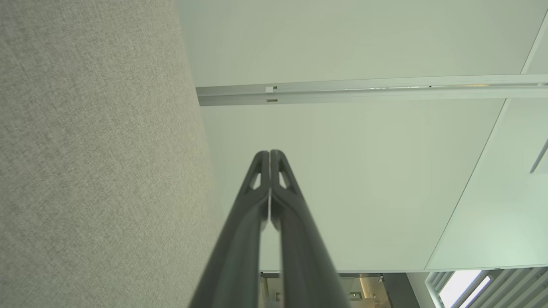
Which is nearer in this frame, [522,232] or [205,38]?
[205,38]

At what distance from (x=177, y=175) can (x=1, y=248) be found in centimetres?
20.4

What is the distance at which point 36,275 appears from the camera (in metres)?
0.135

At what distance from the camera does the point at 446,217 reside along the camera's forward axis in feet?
3.466

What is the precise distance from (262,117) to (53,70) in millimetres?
684

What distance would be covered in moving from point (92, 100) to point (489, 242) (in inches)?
61.38

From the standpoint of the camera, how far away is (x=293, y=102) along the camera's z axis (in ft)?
2.555

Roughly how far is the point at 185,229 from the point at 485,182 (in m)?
1.117

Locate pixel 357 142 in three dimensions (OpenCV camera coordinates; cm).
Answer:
(29.6, -4.0, 86.5)

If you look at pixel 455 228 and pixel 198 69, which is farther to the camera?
pixel 455 228

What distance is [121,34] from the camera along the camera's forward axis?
0.206 metres

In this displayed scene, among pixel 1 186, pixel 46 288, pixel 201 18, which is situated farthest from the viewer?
pixel 201 18

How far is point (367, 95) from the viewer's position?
75.3 centimetres

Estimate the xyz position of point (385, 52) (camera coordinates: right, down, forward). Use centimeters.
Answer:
(31.8, -29.0, 68.7)

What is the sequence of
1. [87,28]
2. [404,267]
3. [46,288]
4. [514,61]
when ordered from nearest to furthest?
[46,288] → [87,28] → [514,61] → [404,267]

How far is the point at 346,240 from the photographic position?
3.794 feet

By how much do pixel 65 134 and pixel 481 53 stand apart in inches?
37.69

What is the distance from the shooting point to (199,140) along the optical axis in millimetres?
417

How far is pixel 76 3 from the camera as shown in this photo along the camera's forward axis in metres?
0.156

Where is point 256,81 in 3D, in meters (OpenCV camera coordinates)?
(-0.053, -0.222, 0.735)

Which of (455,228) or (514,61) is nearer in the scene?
(514,61)

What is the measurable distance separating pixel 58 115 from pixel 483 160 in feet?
3.837

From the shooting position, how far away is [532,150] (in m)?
0.863
